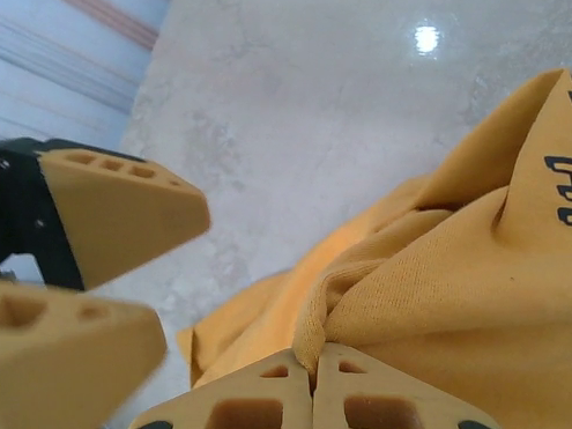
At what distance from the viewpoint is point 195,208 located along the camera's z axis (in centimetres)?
17.9

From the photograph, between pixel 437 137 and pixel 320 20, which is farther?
pixel 320 20

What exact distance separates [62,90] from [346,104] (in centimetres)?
45.1

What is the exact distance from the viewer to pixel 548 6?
302 mm

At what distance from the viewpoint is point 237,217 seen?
1.509 feet

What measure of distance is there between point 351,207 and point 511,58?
6.36 inches

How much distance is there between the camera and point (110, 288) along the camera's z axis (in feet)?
1.917

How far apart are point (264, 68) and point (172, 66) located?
18.3 centimetres

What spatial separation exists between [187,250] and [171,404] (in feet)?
1.438

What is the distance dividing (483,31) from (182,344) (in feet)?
1.266

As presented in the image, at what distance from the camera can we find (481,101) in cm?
31.9

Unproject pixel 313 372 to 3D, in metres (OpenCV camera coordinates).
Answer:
(0.005, 0.028, 0.080)

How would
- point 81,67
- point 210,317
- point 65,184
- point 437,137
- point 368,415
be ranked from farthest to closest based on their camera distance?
1. point 81,67
2. point 210,317
3. point 437,137
4. point 65,184
5. point 368,415

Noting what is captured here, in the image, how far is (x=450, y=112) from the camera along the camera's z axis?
0.334 m

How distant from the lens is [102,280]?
0.631 ft

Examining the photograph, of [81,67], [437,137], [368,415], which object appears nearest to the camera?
[368,415]

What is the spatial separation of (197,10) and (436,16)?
1.181 ft

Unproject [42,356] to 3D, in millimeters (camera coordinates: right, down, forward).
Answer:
(-45, 26, 88)

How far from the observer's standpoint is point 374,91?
38.3 cm

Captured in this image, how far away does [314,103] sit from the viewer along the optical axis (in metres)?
0.426

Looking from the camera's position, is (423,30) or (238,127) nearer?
(423,30)

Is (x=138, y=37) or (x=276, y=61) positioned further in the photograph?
(x=138, y=37)

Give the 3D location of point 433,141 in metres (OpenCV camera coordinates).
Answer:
(0.112, -0.055, 0.337)
